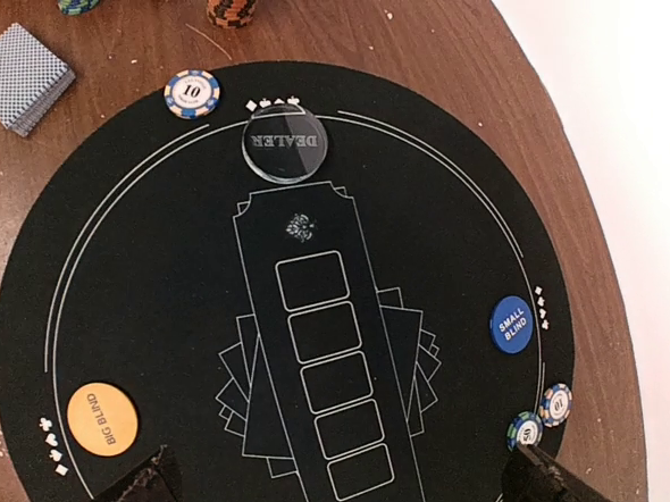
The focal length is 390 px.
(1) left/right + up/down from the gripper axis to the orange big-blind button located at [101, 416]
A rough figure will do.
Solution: left 15 cm; down 8 cm
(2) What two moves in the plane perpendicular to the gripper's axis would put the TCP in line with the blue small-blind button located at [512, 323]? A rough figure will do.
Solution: right 14 cm; down 8 cm
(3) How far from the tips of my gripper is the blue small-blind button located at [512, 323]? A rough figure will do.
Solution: 25 cm
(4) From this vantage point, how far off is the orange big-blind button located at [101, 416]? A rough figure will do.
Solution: 20 cm
